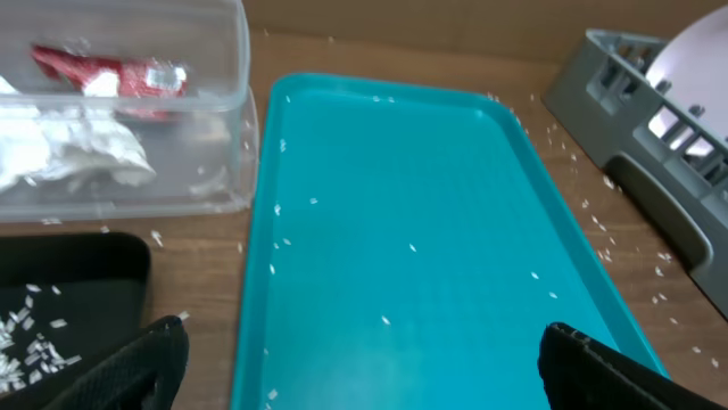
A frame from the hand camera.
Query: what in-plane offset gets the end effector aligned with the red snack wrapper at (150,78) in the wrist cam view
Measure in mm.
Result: 205mm to the left / 28mm up
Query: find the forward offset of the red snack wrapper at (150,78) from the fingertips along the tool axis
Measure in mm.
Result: 297mm
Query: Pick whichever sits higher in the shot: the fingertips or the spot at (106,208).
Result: the spot at (106,208)
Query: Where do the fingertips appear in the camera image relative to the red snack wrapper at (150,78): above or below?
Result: below
